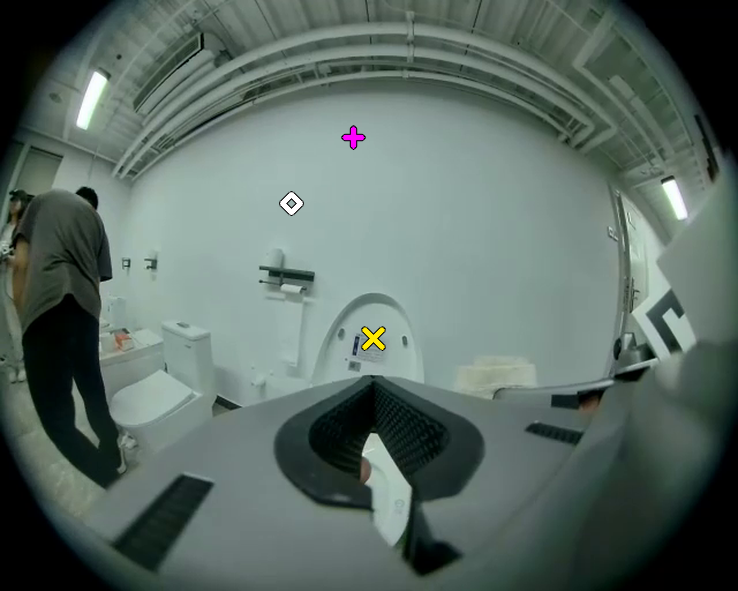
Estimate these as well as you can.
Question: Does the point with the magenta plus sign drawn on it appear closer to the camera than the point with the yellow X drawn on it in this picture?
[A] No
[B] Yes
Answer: A

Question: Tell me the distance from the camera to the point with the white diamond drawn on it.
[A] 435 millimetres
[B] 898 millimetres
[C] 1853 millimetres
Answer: B

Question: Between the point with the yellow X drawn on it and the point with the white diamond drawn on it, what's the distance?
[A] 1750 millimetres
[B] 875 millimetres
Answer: B

